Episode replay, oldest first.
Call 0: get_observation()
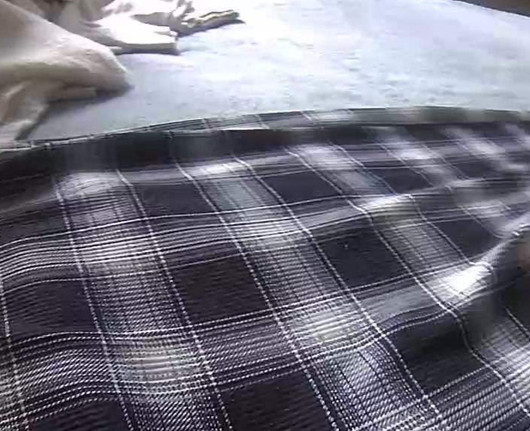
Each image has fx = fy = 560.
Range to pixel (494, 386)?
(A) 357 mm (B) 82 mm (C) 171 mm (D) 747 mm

(C)

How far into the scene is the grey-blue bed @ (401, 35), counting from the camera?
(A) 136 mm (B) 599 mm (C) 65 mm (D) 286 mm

(B)

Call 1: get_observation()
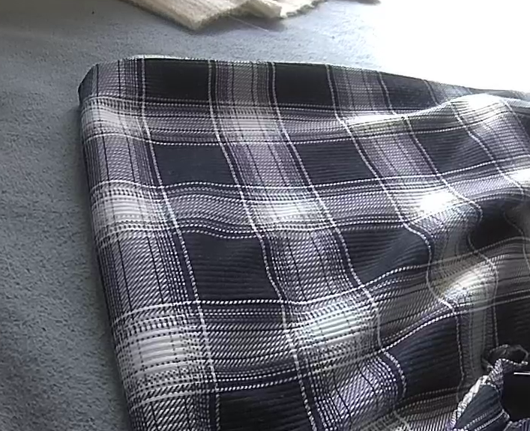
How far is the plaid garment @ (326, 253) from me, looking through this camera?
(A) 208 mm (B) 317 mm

(A)

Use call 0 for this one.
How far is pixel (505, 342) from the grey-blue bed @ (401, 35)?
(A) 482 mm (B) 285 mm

(A)

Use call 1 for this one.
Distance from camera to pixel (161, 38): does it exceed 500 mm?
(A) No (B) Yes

(A)

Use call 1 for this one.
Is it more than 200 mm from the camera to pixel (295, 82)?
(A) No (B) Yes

(B)

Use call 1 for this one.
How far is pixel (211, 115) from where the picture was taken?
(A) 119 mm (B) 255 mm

(B)

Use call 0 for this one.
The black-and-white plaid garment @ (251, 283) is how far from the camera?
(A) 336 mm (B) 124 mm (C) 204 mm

(C)

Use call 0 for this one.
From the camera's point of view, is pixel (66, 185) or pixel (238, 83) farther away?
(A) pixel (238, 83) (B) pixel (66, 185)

(A)

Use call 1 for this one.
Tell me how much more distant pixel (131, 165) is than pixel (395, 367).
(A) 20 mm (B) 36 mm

(B)

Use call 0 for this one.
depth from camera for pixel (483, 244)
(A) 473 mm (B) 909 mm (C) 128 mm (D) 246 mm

(D)

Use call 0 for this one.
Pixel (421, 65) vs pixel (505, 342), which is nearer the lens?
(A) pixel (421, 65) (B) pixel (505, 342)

(B)

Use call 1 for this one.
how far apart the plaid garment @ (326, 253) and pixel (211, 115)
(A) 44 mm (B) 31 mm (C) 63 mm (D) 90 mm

(D)

